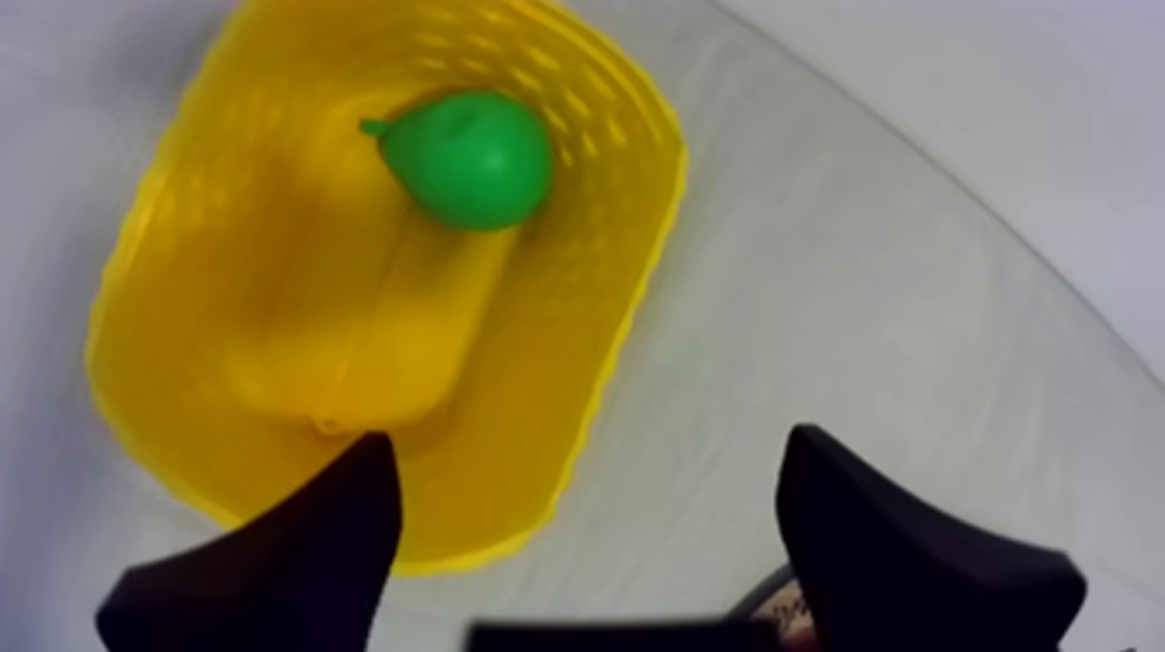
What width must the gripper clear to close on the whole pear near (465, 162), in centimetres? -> Approx. 6.7 centimeters.
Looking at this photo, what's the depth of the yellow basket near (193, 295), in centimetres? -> Approx. 25.0 centimeters.
